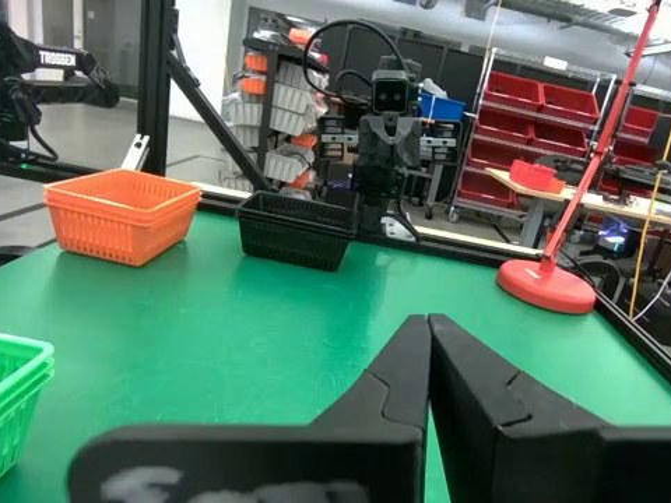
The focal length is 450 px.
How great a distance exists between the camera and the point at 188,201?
56.4 cm

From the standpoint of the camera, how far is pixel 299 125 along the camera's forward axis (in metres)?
2.488

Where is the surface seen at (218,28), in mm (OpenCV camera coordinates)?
(-979, -1892, 3968)

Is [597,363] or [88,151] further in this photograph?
[88,151]

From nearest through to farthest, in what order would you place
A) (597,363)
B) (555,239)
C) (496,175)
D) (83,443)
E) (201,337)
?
(83,443) → (201,337) → (597,363) → (555,239) → (496,175)

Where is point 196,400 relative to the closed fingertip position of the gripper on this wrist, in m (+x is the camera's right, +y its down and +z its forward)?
(-0.118, 0.085, 0.220)

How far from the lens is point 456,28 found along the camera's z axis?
150.39 inches

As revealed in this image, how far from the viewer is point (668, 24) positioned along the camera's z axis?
355.7cm

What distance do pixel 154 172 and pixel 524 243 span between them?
2263mm

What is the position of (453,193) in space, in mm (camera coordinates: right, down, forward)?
(1007, -492, 3785)

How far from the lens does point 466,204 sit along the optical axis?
381.8 centimetres

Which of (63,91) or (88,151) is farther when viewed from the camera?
(88,151)

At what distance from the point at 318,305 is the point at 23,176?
1.841 feet

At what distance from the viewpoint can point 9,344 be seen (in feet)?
0.789

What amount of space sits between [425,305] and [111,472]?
0.521 m

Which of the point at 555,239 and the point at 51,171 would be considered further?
the point at 51,171

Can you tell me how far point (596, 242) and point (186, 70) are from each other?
12.064 ft

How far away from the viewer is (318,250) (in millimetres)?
578

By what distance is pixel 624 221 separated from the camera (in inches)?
127.33

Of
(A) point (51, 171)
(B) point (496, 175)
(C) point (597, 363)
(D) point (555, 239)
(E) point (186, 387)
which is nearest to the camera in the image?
(E) point (186, 387)

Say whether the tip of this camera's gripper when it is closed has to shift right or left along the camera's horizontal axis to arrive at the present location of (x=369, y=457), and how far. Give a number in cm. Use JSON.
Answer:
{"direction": "left", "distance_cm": 1.9}

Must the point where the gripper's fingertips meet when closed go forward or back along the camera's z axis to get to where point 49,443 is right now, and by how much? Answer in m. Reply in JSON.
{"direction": "forward", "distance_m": 0.168}

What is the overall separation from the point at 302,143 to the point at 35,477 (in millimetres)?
2490

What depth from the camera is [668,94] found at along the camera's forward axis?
3.602 m

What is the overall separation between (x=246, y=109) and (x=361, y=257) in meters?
2.067

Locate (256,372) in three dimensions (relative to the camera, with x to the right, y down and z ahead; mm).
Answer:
(-62, 96, 367)

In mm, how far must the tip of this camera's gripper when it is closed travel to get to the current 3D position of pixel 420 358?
29
